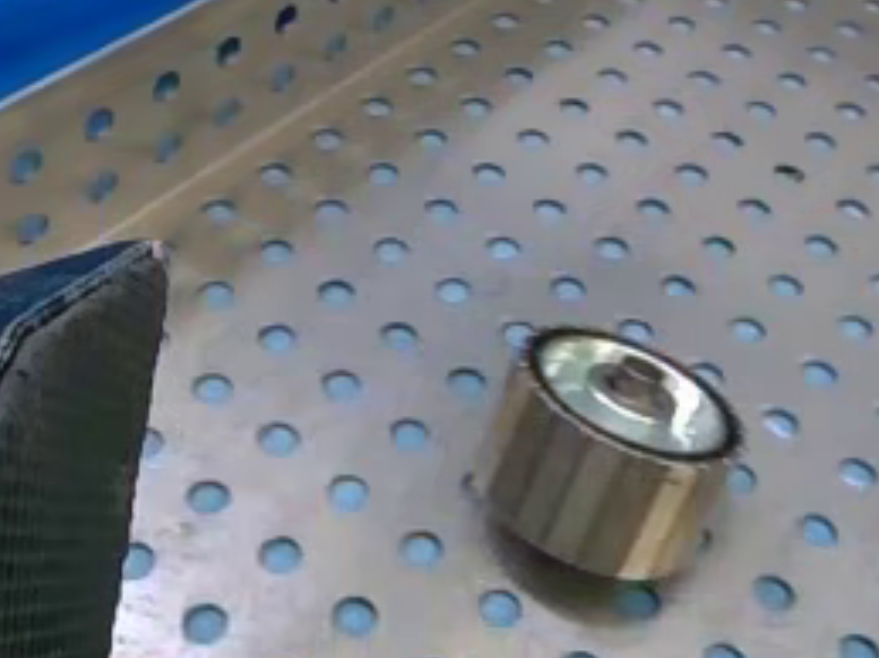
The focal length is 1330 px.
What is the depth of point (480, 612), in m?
0.20
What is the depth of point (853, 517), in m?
0.22
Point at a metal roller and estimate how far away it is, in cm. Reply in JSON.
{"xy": [609, 446], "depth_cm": 18.9}
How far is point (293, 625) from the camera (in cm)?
19.4
